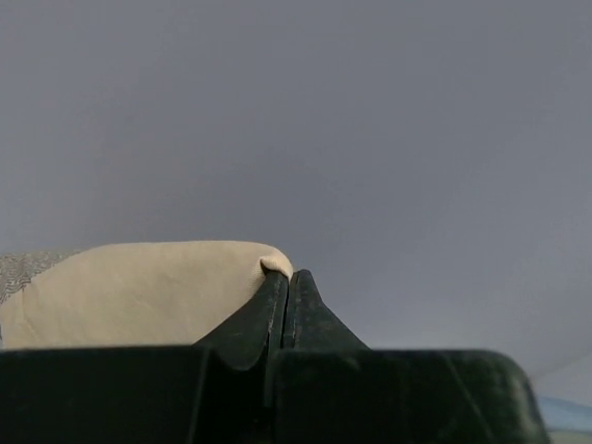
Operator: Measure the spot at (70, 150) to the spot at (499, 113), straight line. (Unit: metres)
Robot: Roughly 0.321 m.
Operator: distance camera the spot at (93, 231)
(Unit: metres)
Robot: Roughly 0.352 m.
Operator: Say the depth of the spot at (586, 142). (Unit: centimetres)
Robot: Roughly 34.7 cm.
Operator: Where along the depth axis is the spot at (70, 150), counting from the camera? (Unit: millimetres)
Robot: Roughly 291 mm.
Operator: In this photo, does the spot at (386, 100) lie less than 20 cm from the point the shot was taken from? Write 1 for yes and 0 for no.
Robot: 0
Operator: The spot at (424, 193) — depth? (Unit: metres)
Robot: Roughly 0.369 m.
